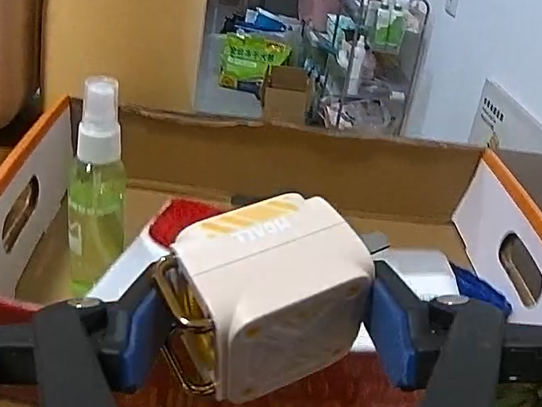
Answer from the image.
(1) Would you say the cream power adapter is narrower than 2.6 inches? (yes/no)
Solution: Yes
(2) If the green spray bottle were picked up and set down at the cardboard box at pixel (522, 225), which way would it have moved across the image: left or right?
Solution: Right
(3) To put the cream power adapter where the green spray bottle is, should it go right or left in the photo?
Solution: Left
